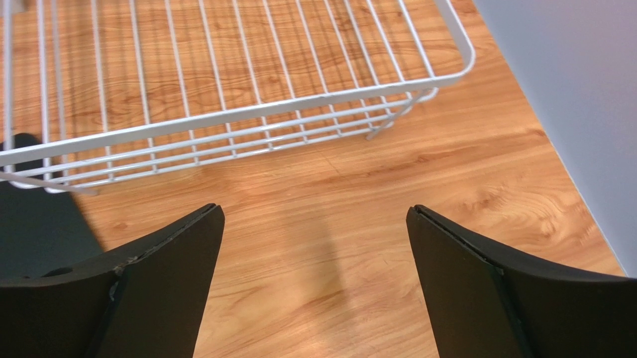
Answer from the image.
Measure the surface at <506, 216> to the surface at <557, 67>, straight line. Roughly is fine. About 18 centimetres, straight-line.
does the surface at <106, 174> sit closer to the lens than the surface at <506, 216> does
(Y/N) Y
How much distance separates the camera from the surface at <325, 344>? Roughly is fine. Around 24 centimetres.
